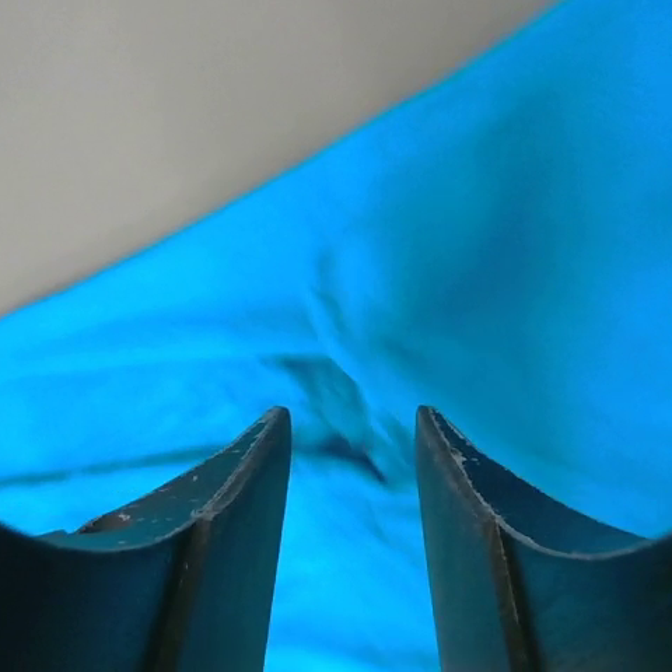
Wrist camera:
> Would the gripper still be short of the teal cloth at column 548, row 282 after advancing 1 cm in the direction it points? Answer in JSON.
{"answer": true}
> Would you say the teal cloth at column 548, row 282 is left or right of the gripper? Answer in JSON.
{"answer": "right"}
